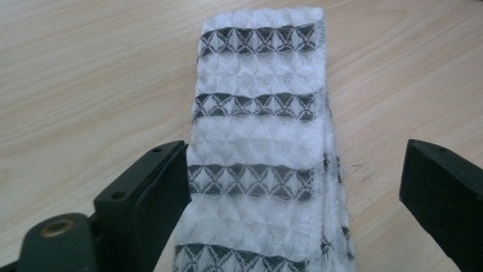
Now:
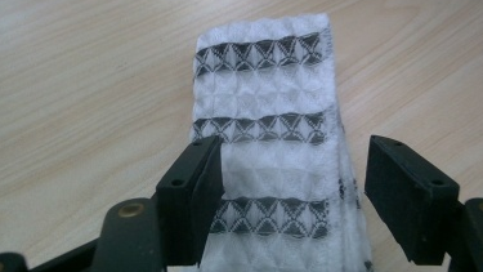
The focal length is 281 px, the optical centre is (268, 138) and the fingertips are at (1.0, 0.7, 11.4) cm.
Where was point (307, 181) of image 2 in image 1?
[295, 152]
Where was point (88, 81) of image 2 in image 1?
[96, 56]
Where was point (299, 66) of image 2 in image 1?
[294, 53]
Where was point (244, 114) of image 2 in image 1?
[242, 92]
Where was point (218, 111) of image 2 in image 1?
[219, 88]
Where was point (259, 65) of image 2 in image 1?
[259, 49]
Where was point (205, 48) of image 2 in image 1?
[210, 31]
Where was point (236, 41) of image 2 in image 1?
[239, 27]
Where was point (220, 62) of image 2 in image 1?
[224, 44]
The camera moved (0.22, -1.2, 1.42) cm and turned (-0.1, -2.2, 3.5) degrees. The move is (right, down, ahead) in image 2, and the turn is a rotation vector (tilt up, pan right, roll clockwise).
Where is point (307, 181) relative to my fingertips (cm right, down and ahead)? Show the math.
Same point in image 1: (295, 152)
Lens distortion: small
Corrected for the turn = (295, 152) rotated by (0.1, 2.2, -3.5) degrees = (307, 150)
Parallax in y = 150 − 181 = -31 px
Pixels from centre = 150 − 138 = 12 px
Depth = (focal length × move down − pixels from centre × move ahead) ÷ parallax = (281 × (-1.2) − 12 × 1.42) ÷ (-31) = (-337.2 − 17.04) ÷ (-31) = -354.24 ÷ (-31) = 11.4 cm
Right of the camera = (x − centre x) × depth ÷ focal length = (307 − 268) × 11.4 ÷ 281 = 1.6 cm
Down from the camera = (y − centre y) × depth ÷ focal length = (181 − 138) × 11.4 ÷ 281 = 1.7 cm
Offset = (right, down, depth) − fingertips = (1.6, 1.7, 11.4) − (1.0, 0.7, 11.4) = (0.6, 1.0, 0.0) cm
If I closed now, would that point be between the fingertips? yes
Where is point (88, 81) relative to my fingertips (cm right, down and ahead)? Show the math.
Same point in image 1: (96, 56)
Lens distortion: small
Corrected for the turn = (96, 56) rotated by (0.1, 2.2, -3.5) degrees = (106, 67)
Parallax in x = 106 − 88 = 18 px
Pixels from centre = 106 − 268 = -162 px
Depth = (focal length × move right − pixels from centre × move ahead) ÷ parallax = (281 × 0.22 − (-162) × 1.42) ÷ 18 = (61.82 − (-230.04)) ÷ 18 = 291.86 ÷ 18 = 16.2 cm
Right of the camera = (x − centre x) × depth ÷ focal length = (88 − 268) × 16.2 ÷ 281 = -10.4 cm
Down from the camera = (y − centre y) × depth ÷ focal length = (81 − 138) × 16.2 ÷ 281 = -3.3 cm
Offset = (right, down, depth) − fingertips = (-10.4, -3.3, 16.2) − (1.0, 0.7, 11.4) = (-11.4, -4.0, 4.8) cm
If I closed now, would that point be between the fingertips? no
